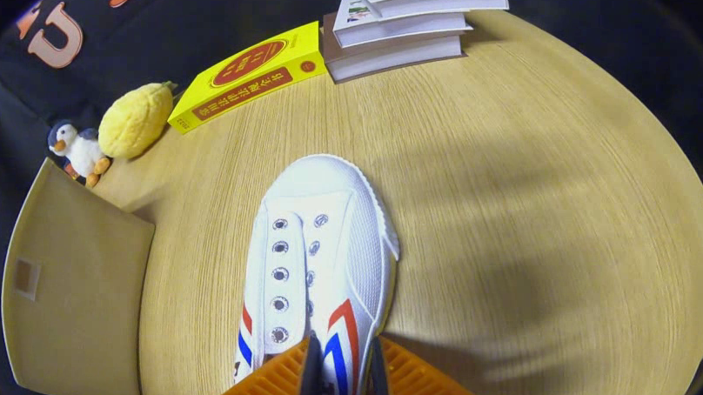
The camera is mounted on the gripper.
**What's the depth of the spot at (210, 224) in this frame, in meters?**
0.254 m

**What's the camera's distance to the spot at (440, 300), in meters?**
0.149 m

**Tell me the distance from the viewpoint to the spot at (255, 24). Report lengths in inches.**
19.7 in

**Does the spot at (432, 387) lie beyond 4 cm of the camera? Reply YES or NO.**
YES

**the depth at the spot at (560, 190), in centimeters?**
15.2 cm

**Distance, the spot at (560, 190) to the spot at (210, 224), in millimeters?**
295 mm

